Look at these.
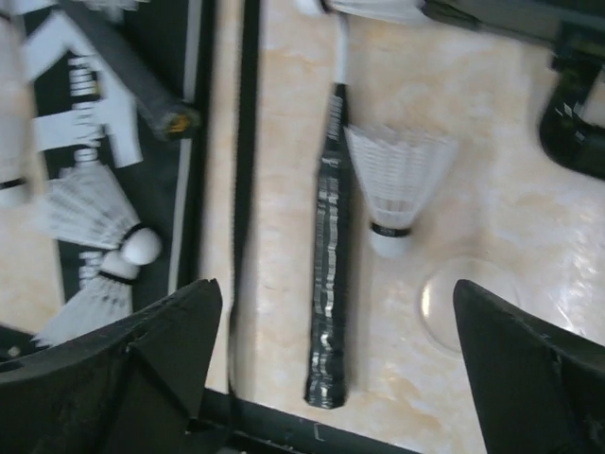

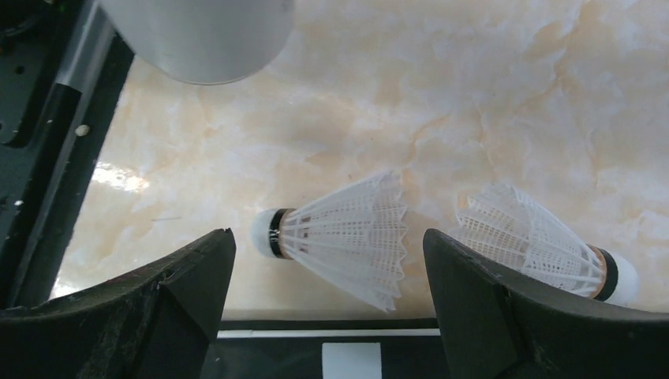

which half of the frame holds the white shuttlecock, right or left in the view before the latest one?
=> left
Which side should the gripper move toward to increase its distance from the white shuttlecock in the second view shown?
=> left
